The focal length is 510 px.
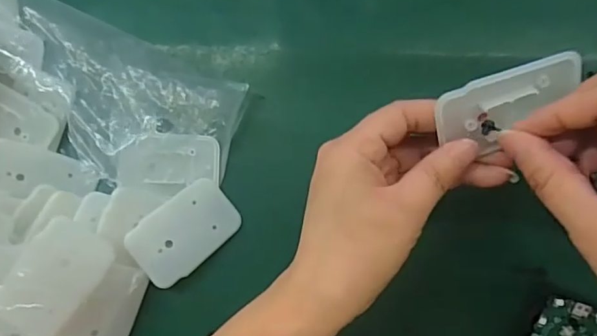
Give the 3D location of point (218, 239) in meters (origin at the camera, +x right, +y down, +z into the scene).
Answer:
(-0.052, 0.047, 0.327)

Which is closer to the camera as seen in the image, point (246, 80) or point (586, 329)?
point (586, 329)

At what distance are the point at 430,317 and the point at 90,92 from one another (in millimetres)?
268

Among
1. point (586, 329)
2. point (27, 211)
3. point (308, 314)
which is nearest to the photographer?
point (308, 314)

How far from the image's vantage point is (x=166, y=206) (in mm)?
320

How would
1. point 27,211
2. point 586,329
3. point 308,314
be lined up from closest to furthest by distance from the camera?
point 308,314, point 586,329, point 27,211

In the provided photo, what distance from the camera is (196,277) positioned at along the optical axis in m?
0.33

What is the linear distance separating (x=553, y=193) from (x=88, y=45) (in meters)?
0.29

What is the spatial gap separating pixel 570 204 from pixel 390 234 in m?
0.08

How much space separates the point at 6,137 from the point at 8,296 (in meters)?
0.11

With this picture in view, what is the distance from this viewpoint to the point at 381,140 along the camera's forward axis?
242mm

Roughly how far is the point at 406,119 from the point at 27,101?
24.6cm

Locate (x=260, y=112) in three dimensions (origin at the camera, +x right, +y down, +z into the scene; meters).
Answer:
(-0.025, -0.037, 0.337)

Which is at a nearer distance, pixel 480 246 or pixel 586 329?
pixel 586 329

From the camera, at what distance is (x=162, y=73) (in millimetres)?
338

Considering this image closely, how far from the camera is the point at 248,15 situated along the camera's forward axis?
1.103ft

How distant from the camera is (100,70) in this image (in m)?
0.34

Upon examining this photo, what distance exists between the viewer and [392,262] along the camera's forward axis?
22.9 centimetres

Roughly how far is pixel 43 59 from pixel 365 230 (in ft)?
0.83

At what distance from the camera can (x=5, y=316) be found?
11.23 inches

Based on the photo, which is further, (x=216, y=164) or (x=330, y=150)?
(x=216, y=164)

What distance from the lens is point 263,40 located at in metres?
0.34

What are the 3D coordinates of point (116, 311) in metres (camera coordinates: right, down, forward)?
(-0.116, 0.092, 0.318)
